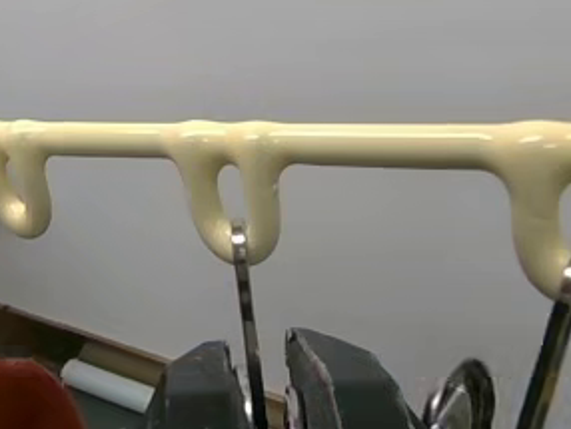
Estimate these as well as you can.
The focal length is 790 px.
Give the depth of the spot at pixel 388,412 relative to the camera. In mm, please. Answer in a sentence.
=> In camera coordinates, the spot at pixel 388,412 has a depth of 78mm.
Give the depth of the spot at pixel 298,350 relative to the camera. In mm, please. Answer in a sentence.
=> In camera coordinates, the spot at pixel 298,350 has a depth of 96mm.
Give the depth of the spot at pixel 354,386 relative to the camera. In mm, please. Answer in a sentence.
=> In camera coordinates, the spot at pixel 354,386 has a depth of 82mm.
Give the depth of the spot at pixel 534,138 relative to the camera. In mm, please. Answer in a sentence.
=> In camera coordinates, the spot at pixel 534,138 has a depth of 98mm.
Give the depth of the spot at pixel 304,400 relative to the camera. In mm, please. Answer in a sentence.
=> In camera coordinates, the spot at pixel 304,400 has a depth of 87mm.
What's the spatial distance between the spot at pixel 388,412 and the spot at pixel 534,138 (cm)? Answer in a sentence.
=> The distance from the spot at pixel 388,412 to the spot at pixel 534,138 is 4.0cm.
